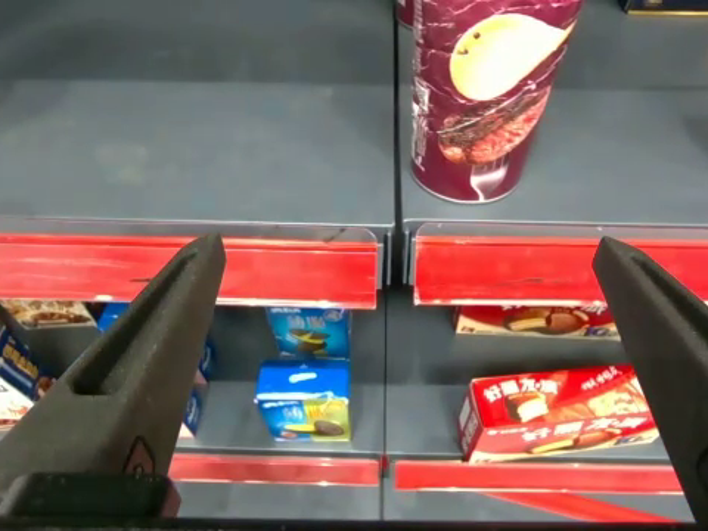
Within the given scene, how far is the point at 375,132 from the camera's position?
1.019ft

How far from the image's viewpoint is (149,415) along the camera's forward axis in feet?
0.268

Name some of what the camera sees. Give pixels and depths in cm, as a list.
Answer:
- maroon can (488, 89): 21.0 cm

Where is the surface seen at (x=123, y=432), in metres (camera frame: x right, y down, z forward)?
(-0.034, 0.025, 0.073)

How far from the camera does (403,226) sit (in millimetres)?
261

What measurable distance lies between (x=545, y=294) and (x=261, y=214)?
16.1 centimetres

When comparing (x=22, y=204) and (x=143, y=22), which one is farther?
(x=143, y=22)

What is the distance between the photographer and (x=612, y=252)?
116 millimetres

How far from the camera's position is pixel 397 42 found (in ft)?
1.260

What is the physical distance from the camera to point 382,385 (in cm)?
60.6

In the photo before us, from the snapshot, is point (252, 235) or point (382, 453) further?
point (382, 453)

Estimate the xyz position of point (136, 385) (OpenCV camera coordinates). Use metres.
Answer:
(-0.034, 0.019, 0.077)

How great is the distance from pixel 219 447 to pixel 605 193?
0.488 m

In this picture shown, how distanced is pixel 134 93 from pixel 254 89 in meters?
0.086

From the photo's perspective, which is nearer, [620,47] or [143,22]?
[620,47]

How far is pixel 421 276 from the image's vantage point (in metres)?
0.258

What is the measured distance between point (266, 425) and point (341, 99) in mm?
395

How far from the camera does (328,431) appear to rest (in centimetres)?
54.0
